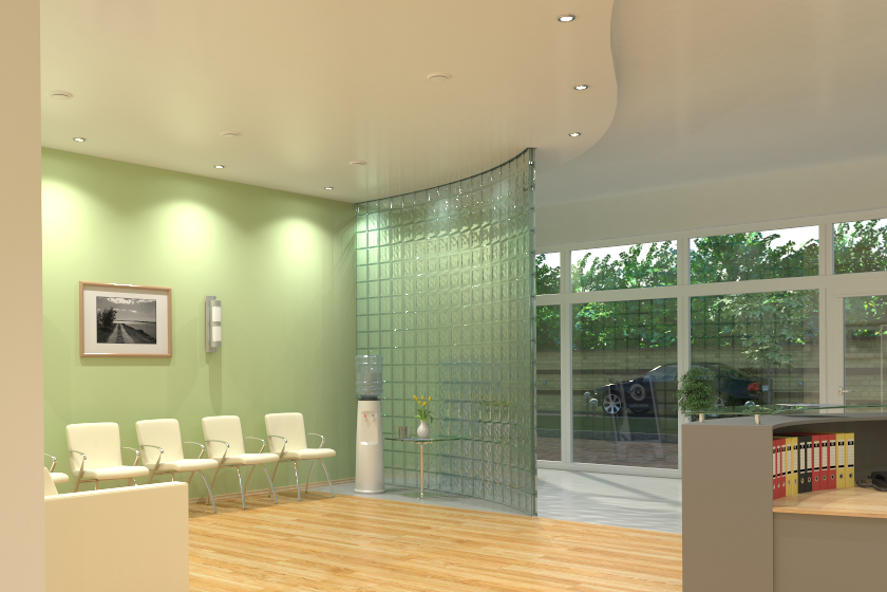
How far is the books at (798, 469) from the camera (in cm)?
486.8
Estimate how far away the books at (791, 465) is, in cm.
480.7
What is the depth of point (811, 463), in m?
4.87
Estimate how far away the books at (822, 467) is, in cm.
494.3
